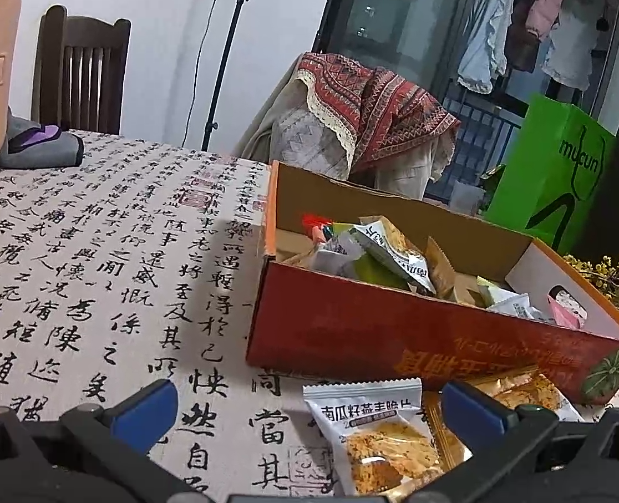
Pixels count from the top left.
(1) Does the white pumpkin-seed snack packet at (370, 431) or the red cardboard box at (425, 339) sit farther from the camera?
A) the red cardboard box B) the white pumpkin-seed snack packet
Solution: A
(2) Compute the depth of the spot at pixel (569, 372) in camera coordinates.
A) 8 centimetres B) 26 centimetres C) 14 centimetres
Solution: B
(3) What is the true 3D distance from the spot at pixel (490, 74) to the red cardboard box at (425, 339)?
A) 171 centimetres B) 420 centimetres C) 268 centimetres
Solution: C
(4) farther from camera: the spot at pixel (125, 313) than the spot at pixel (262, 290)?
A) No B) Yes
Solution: B
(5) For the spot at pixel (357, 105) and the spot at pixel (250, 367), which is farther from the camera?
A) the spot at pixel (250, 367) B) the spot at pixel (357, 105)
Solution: B
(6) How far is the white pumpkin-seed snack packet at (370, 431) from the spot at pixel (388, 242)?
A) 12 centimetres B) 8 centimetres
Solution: A
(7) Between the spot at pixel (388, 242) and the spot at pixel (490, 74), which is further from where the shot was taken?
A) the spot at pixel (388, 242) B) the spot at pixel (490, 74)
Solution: B
